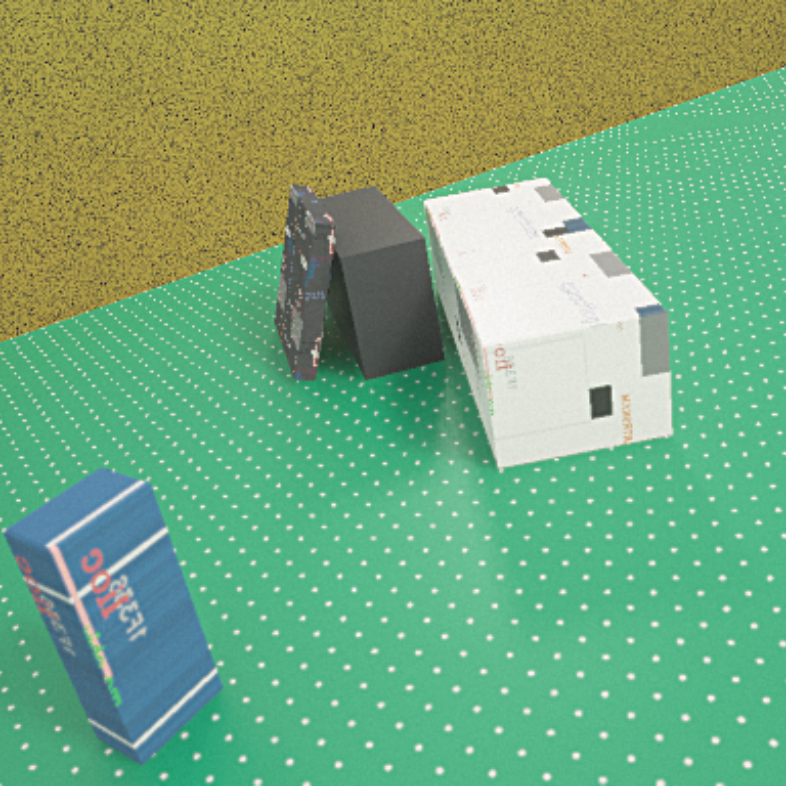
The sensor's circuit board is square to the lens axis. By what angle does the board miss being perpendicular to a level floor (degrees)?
28 deg
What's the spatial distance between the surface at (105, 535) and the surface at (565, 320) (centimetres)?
16.6 cm
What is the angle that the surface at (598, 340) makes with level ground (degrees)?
90 deg
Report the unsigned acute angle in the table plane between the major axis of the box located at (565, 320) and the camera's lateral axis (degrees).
85 deg
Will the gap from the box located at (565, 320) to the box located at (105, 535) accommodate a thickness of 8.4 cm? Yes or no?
Yes
